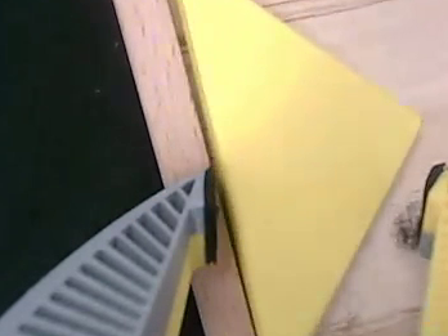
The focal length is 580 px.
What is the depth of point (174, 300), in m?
0.102
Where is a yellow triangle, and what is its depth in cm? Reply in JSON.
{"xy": [310, 140], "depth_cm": 13.3}
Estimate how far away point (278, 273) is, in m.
0.129
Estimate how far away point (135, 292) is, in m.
0.092
